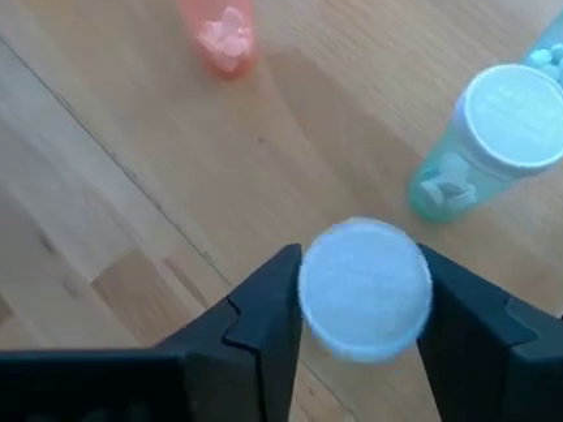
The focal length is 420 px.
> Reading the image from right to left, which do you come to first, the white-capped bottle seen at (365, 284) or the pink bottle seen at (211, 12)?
the white-capped bottle
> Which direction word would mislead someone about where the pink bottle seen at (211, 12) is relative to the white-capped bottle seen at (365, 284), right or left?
right
